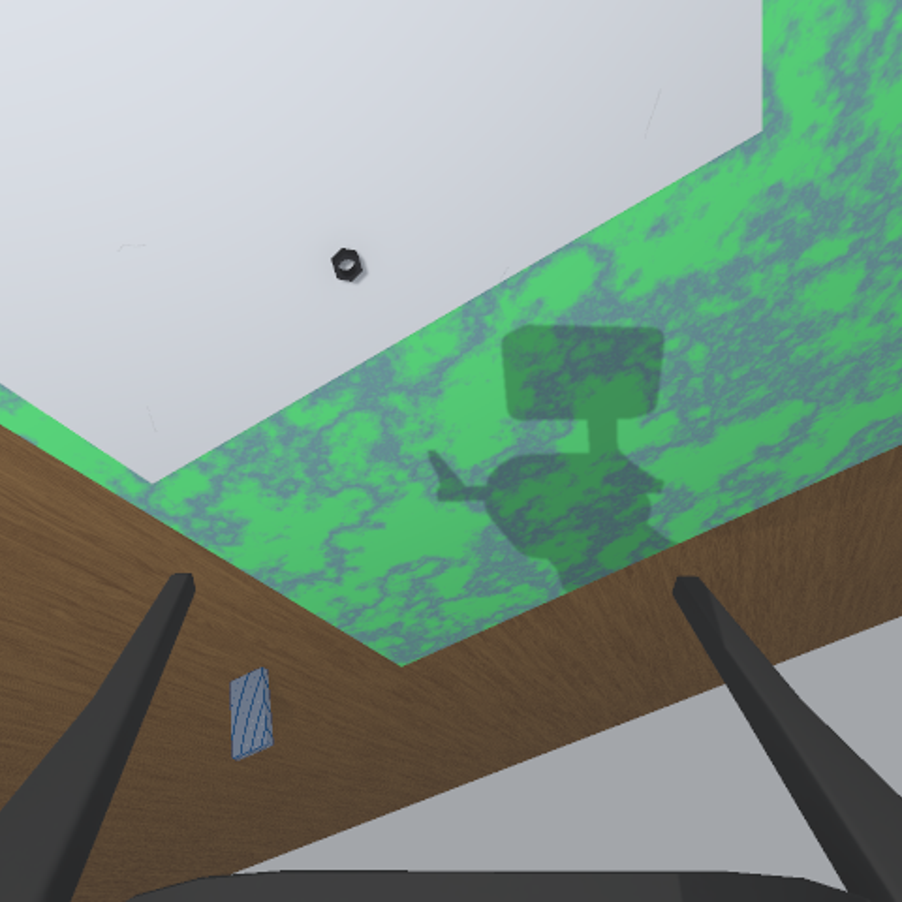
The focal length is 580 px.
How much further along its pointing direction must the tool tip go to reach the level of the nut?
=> ~196 mm.
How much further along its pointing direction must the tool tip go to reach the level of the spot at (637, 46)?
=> ~201 mm.
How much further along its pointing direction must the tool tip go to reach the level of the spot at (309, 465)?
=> ~233 mm.
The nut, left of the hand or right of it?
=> Left.
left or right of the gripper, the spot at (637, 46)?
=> Right.
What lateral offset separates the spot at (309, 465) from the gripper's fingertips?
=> 61 mm to the left.
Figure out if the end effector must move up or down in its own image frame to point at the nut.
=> Up.
